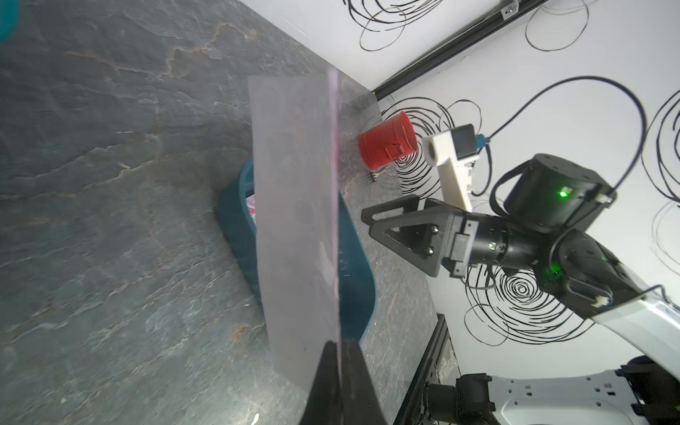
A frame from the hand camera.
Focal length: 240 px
<question>does the surface at <160, 201> sit closer to the lens than the surface at <434, 56> does</question>
<answer>Yes</answer>
<question>How far away does the surface at <470, 375> sit from the point where this was shot?</question>
<answer>About 50.2 cm</answer>
<question>how much further is the surface at <402, 237> than the surface at <133, 248> from the cam</question>
<answer>About 6.3 cm</answer>
<question>What's the straight distance from the surface at <402, 237> over to the surface at <133, 248>?</question>
<answer>About 24.6 cm</answer>
<question>What's the distance to the surface at <203, 186> from the camera position?</question>
<answer>About 26.3 cm</answer>
<question>Give me the depth of the surface at <219, 408>.</question>
<answer>About 22.3 cm</answer>
<question>If I drew a straight line from the surface at <434, 56> to the surface at <203, 186>, how long would it be?</question>
<answer>About 75.2 cm</answer>
<question>How distant is the surface at <160, 201> from the surface at <470, 375>?</question>
<answer>About 60.9 cm</answer>
